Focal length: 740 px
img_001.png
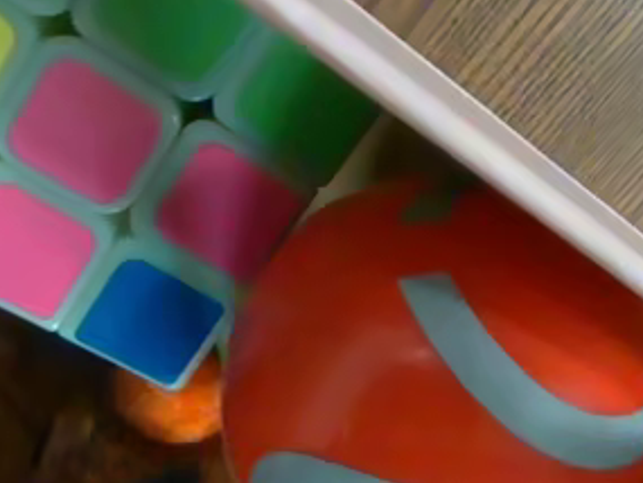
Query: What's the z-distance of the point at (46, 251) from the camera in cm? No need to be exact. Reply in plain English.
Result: Depth: 10 cm.
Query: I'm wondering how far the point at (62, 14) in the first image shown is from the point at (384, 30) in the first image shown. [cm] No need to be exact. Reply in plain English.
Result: Approximately 7 cm.
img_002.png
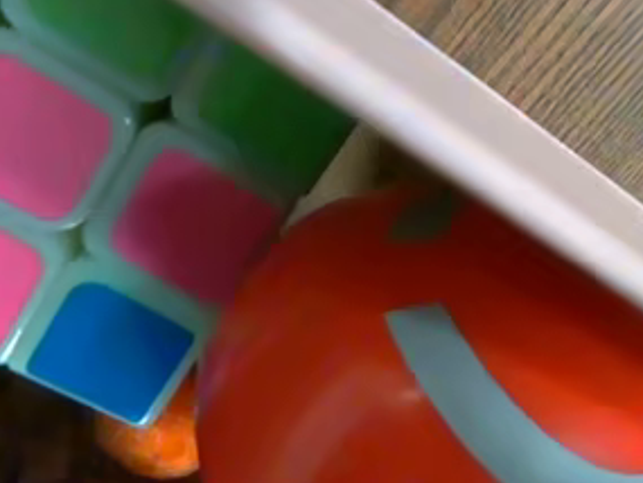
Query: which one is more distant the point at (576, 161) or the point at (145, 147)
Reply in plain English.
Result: My answer is the point at (576, 161).
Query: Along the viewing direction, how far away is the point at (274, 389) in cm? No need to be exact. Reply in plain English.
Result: That's 7 cm.
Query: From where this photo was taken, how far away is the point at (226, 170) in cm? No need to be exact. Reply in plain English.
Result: Roughly 8 cm from the viewpoint.
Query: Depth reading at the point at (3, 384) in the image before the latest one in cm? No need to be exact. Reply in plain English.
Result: The camera is 13 cm from the point at (3, 384) in the image before the latest one.
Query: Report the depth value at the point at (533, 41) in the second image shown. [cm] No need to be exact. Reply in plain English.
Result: Looks like 13 cm.
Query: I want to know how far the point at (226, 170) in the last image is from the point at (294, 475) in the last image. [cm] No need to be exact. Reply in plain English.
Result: It's about 3 cm.
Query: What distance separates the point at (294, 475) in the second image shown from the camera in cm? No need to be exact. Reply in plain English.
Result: Looks like 7 cm.
